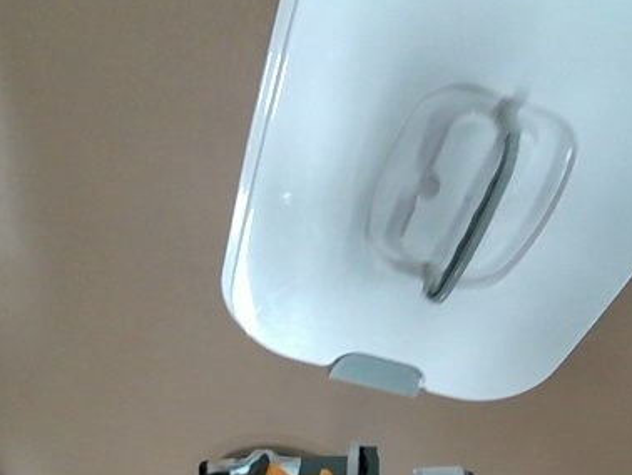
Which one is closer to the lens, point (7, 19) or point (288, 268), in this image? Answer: Point (288, 268)
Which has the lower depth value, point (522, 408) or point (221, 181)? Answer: Point (221, 181)
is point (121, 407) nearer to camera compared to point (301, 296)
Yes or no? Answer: No
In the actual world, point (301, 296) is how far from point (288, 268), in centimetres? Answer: ~2.3 cm
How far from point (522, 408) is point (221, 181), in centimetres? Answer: ~40.0 cm
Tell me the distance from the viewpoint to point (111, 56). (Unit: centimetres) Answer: ~48.6 cm
